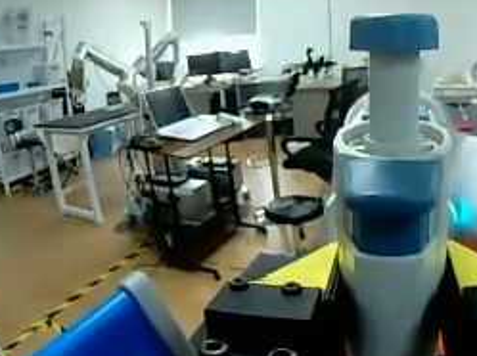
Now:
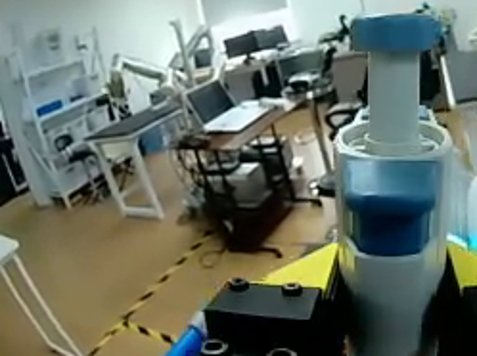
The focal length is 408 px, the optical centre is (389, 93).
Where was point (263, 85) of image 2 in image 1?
[220, 106]
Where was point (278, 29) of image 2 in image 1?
[243, 54]
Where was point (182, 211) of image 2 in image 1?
[122, 219]
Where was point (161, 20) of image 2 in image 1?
[131, 21]
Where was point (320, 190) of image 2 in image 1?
[269, 216]
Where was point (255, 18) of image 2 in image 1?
[223, 39]
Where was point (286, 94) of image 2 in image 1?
[244, 114]
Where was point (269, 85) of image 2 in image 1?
[226, 107]
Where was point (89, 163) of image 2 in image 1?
[35, 153]
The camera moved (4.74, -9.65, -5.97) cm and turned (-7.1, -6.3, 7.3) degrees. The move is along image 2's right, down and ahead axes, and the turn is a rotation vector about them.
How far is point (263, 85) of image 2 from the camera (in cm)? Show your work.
Match in image 1: (220, 106)
Lens distortion: too large to triangulate
Depth by eye ≈ 546.2 cm
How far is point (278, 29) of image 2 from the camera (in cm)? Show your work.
Match in image 1: (243, 54)
Lens distortion: too large to triangulate
Depth by eye ≈ 570.7 cm
